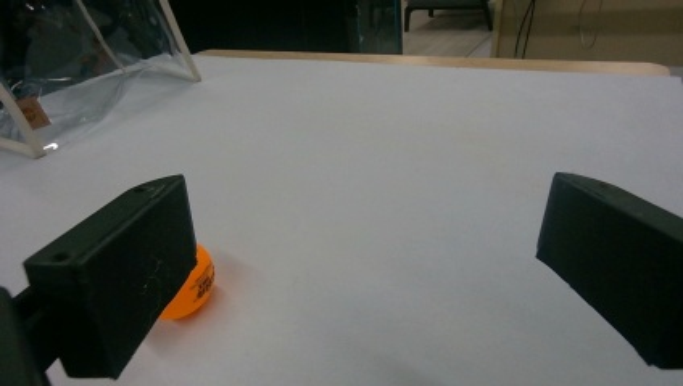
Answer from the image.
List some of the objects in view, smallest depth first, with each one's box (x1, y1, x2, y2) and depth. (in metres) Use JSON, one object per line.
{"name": "orange ball", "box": [159, 244, 214, 320], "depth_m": 0.174}
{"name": "clear plastic screen", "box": [0, 0, 200, 150], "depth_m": 0.518}

